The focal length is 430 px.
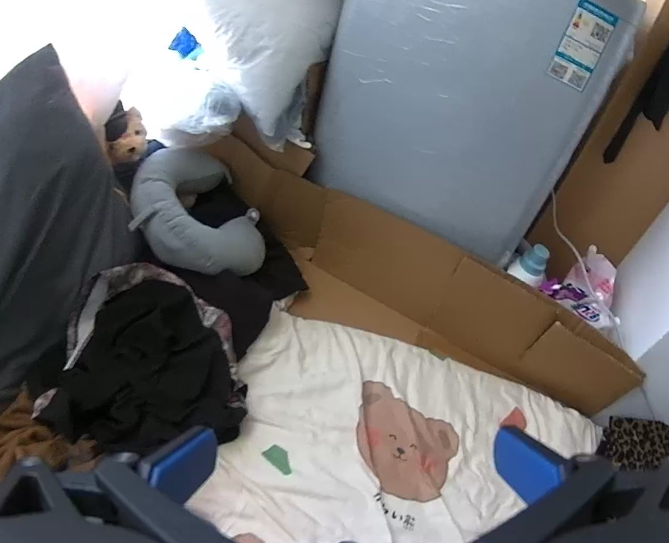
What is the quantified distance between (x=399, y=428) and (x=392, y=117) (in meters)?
0.565

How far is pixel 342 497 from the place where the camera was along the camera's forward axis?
61.6 centimetres

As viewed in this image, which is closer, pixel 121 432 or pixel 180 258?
pixel 121 432

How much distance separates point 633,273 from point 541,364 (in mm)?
349

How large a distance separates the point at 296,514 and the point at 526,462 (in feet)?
1.956

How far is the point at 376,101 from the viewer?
71.4 cm

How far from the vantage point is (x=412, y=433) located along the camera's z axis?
720 millimetres

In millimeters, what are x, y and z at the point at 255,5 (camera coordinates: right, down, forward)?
(-135, -451, 597)

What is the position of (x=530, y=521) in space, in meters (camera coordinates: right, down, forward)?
(0.035, 0.044, 0.059)

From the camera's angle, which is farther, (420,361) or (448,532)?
(420,361)

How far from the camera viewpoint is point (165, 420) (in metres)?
0.582

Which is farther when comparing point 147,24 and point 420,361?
point 420,361

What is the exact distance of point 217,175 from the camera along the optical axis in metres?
0.858

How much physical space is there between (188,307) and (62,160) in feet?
1.074

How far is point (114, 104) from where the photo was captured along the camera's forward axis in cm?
64.1

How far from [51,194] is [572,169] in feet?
3.323

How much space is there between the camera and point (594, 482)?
68 mm

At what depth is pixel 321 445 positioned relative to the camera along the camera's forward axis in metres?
0.675

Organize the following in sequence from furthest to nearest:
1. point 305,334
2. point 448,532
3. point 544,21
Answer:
point 305,334
point 448,532
point 544,21

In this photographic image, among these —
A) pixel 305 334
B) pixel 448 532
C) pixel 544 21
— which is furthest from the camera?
pixel 305 334

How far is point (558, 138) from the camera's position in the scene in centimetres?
60.9

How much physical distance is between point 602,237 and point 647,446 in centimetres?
51.0

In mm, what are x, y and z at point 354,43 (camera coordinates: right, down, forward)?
(31, -406, 667)
